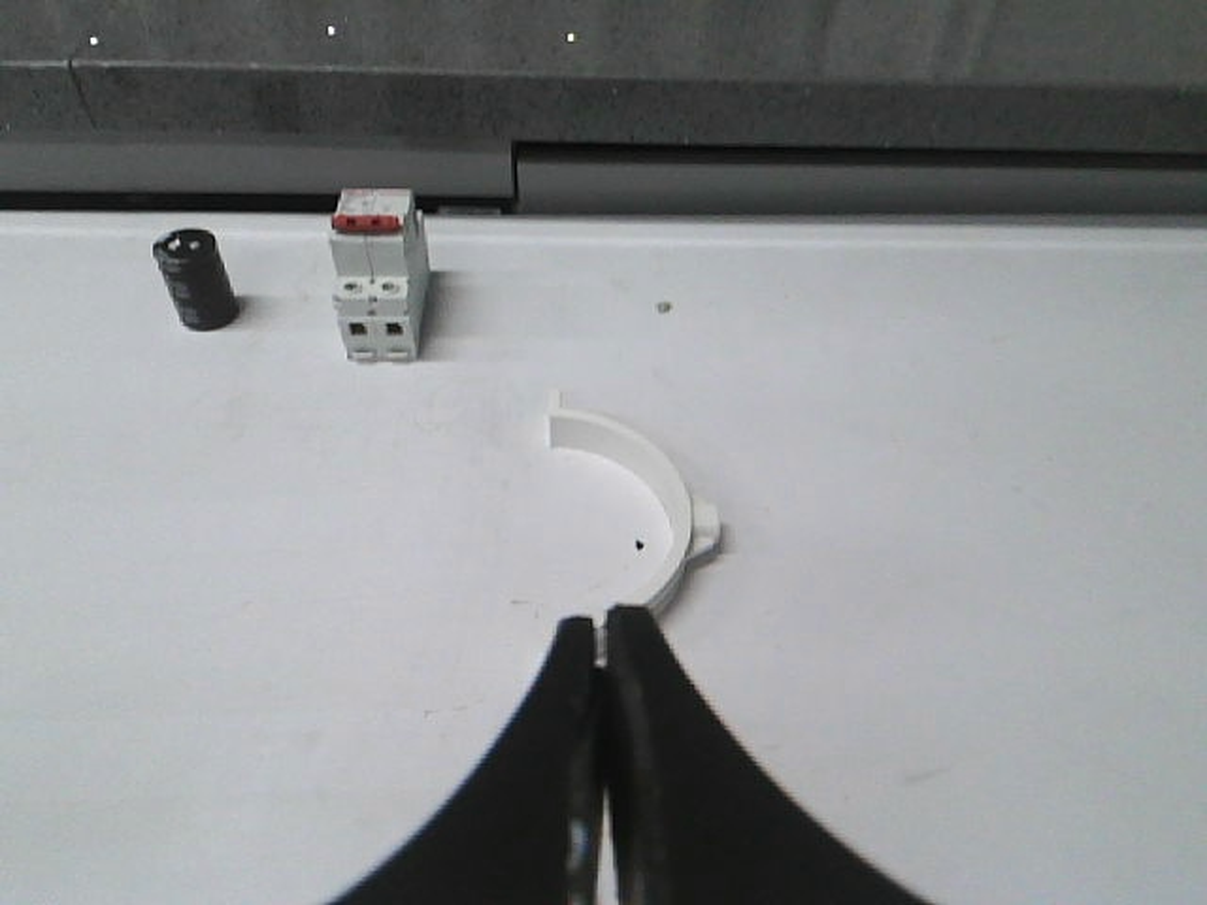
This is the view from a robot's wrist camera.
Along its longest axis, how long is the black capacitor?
about 0.052m

